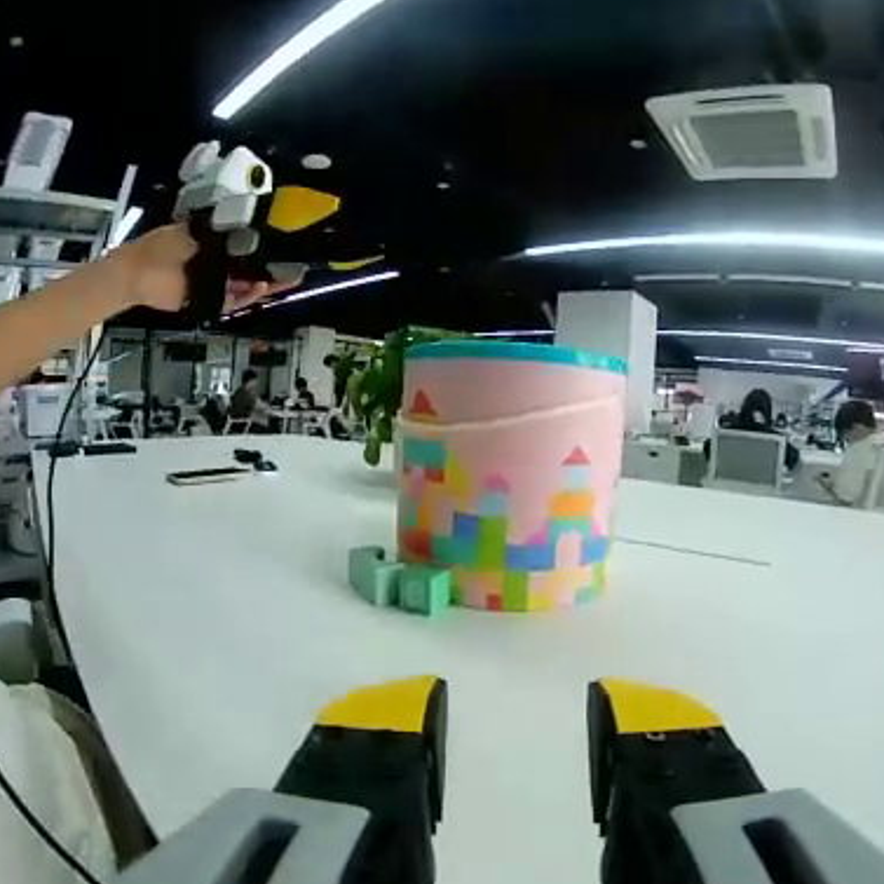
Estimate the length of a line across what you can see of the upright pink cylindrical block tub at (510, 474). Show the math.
True size ≈ 18.4 cm
Edge pixels: (396, 469), (618, 484)
Size in pixels = sqrt((618 - 396)^2 + (484 - 469)^2) = 223 px
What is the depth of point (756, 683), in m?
0.250
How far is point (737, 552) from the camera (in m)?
0.560
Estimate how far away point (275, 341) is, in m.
5.576
